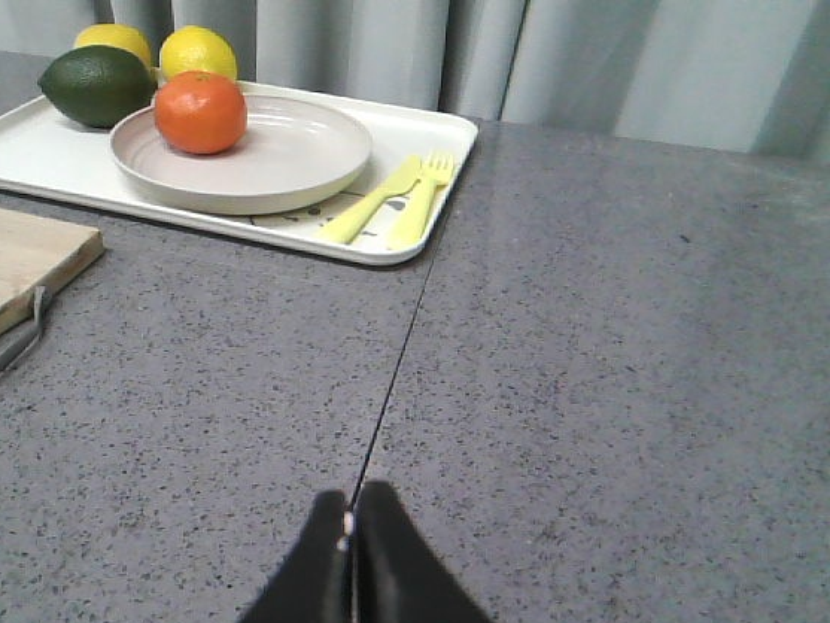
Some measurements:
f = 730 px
<question>Given the location of the plate seen at 301,152, what camera-frame translation (left/right, up/down, forward/back) would bring the orange seen at 198,105 to it? A rough figure will do.</question>
<answer>7 cm right, 2 cm down, 5 cm forward</answer>
<question>To reach the plate seen at 301,152, which way would the tray seen at 33,152 need to slide across the image, right or left?</question>
<answer>right</answer>
<question>Based on the image, is the orange seen at 198,105 more than 4.2 cm across?</question>
<answer>yes</answer>
